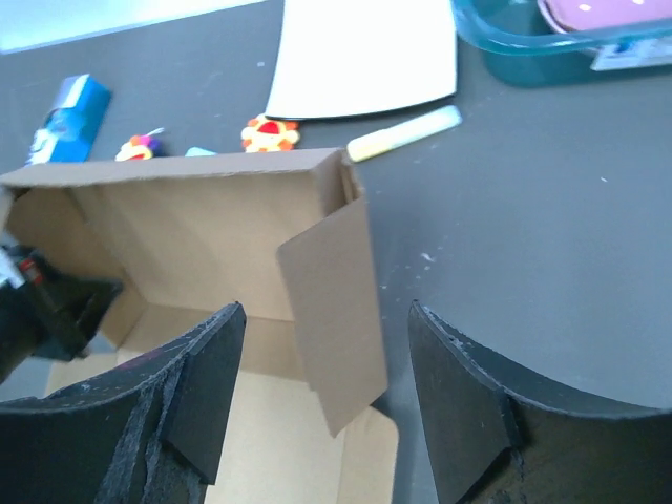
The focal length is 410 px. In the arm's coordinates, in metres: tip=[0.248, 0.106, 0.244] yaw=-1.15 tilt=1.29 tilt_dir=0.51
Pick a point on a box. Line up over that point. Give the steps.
Box: pixel (200, 231)
Spot straight below the gripper: (406, 379)
Offset right in the image ≈ -0.156 m
Offset up in the image ≈ 0.117 m
Image right, in the arm's axes = (cos(yaw), sin(yaw)) = (cos(-1.15), sin(-1.15)) = (0.408, -0.913)
Image up, in the arm's axes = (-sin(yaw), cos(yaw)) = (0.913, 0.408)
Move = offset right × image right + offset up × image up = -0.156 × (0.408, -0.913) + 0.117 × (0.913, 0.408) = (0.043, 0.190) m
New position = tip + move = (0.248, 0.106) + (0.043, 0.190) = (0.291, 0.296) m
Length of the move = √(0.043² + 0.190²) = 0.195 m
Lined up already (within 0.02 m)? 0.195 ≥ 0.02, so no
